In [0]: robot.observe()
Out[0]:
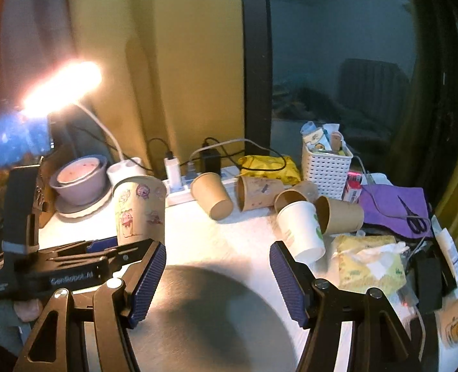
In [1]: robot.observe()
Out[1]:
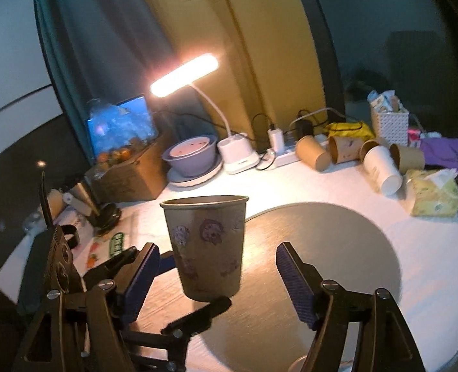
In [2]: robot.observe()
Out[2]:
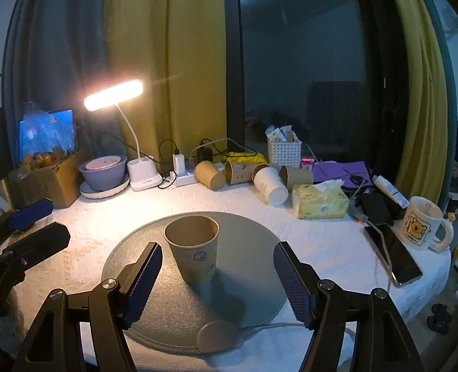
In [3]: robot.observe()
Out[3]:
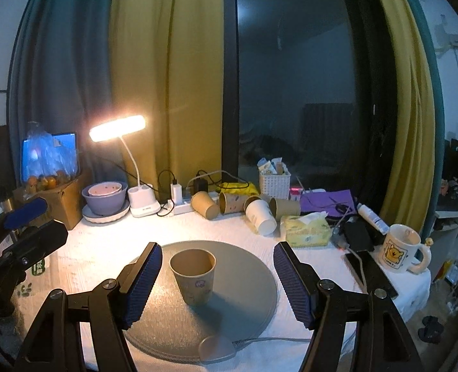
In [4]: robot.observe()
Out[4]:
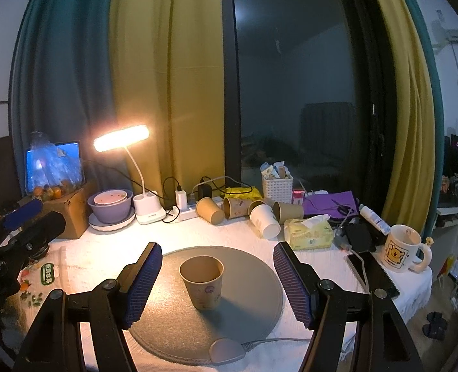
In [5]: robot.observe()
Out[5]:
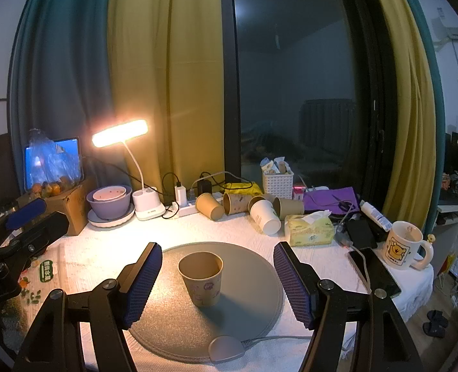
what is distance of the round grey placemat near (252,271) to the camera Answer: Looks like 39.1 cm.
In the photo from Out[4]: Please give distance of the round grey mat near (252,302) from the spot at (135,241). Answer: I'd say 37.3 cm.
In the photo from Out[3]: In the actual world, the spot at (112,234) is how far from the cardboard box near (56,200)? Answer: approx 20.7 cm
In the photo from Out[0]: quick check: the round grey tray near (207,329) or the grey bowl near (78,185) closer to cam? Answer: The nearer one is the round grey tray.
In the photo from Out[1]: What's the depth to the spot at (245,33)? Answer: Estimated at 39.1 cm.
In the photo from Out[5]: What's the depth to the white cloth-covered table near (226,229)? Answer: The camera is 56.9 cm from the white cloth-covered table near (226,229).
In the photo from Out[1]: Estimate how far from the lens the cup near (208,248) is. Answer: It's about 12.7 cm away.
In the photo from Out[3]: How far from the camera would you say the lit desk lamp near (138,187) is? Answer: Its depth is about 63.9 cm.
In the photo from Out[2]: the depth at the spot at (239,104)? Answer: 65.3 cm or so.
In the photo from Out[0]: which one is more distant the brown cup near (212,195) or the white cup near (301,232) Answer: The brown cup is deeper.
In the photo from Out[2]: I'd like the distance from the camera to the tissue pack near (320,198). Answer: It's roughly 39.3 cm from the lens.
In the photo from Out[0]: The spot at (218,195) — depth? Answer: 36.7 cm from the camera.
